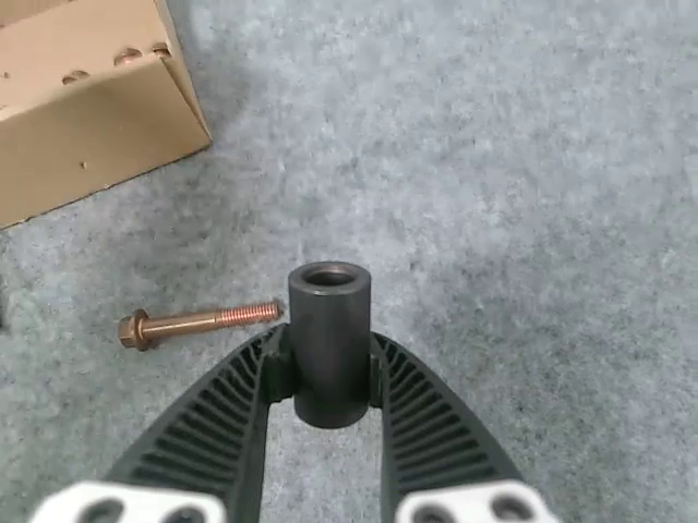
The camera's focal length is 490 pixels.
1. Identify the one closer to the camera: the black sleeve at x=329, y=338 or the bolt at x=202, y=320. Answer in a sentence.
The black sleeve sits closer.
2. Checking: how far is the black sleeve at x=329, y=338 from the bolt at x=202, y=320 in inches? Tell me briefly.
6 inches or so.
